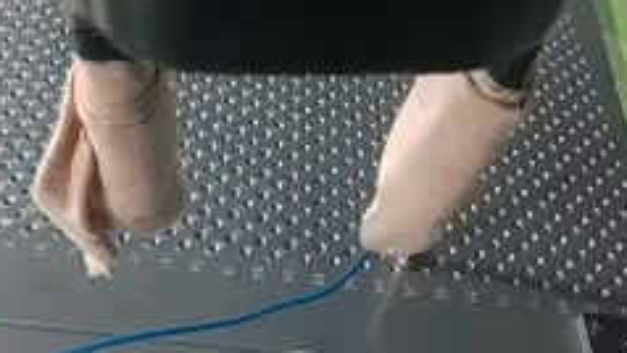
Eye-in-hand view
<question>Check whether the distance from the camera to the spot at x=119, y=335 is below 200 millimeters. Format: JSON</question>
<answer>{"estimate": false}</answer>
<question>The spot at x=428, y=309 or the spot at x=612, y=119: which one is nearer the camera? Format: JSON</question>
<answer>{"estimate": "spot at x=428, y=309"}</answer>
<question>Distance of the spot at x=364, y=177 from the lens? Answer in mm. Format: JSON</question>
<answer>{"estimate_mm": 587}</answer>
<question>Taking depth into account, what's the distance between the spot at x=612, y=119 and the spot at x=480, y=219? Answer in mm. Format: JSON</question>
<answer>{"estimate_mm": 174}</answer>
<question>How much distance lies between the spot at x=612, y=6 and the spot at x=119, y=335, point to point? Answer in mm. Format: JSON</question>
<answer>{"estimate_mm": 568}</answer>
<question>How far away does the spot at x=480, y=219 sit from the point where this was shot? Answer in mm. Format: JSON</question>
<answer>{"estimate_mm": 579}</answer>
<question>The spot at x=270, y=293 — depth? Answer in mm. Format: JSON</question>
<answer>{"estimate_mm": 508}</answer>
